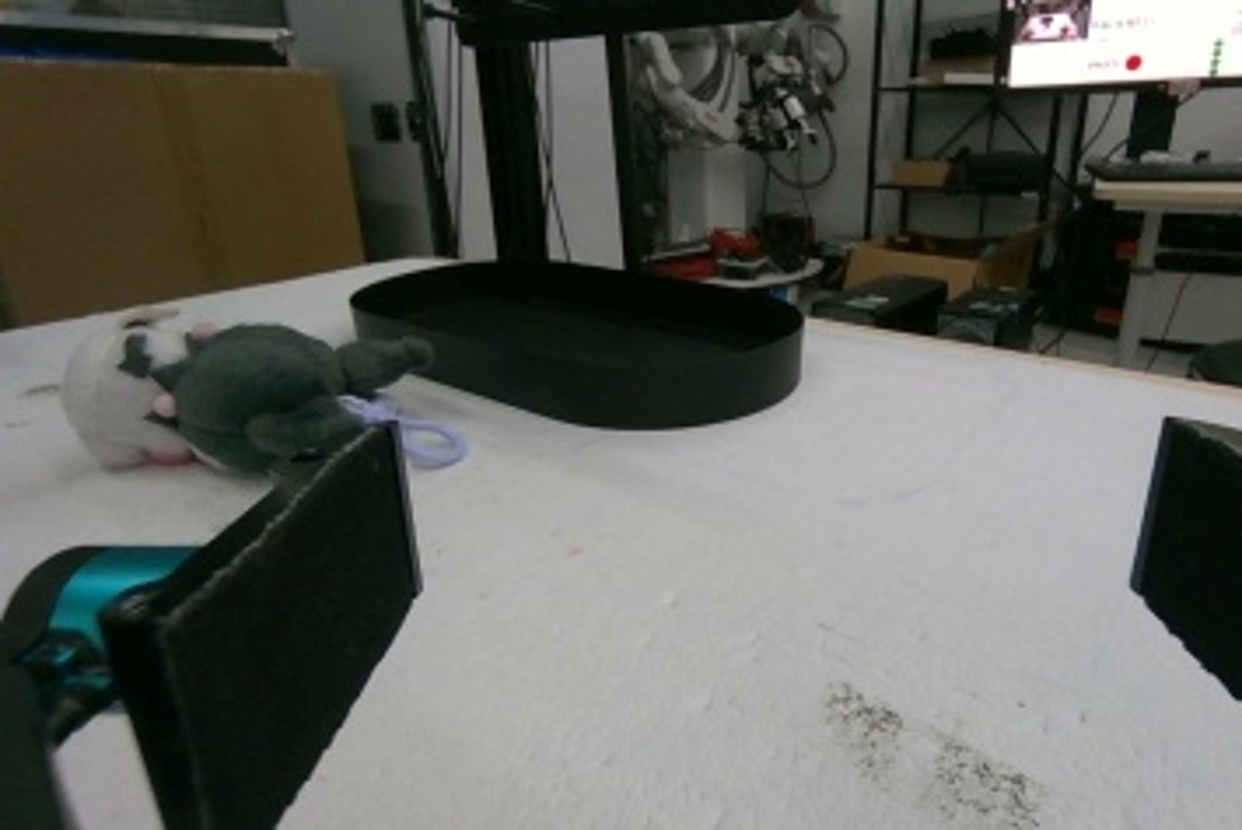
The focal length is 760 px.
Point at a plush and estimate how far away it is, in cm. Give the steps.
Pixel: (243, 386)
Opposite edges: (244, 467), (250, 327)
Size in the image = sqrt((250 - 244)^2 + (467 - 327)^2) = 140 px
Real size ≈ 5.6 cm
Distance from the camera = focal length * real size / size in the image = 760 * 5.6 / 140 = 30.4 cm
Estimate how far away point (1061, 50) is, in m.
1.461
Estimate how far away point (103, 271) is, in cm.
126.8
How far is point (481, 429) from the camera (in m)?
0.343
